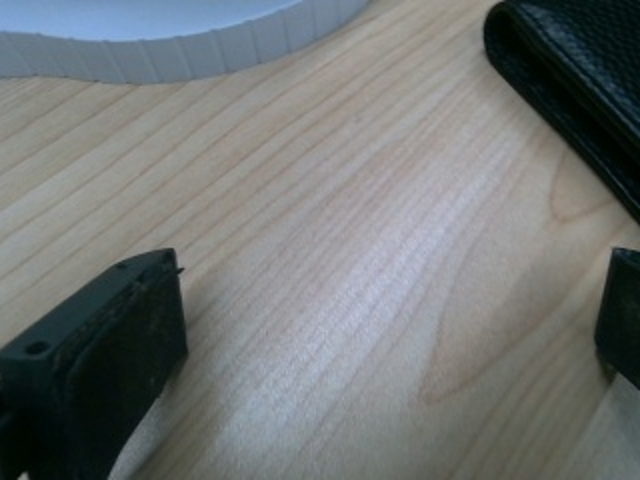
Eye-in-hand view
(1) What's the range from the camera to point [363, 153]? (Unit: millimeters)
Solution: 117
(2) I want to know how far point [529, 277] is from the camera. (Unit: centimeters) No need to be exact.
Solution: 10
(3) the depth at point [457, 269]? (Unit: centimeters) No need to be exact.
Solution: 10
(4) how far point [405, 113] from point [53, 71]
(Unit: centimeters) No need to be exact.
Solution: 11
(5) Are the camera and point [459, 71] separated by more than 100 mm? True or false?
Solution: True
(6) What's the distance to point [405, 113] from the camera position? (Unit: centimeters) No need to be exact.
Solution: 12
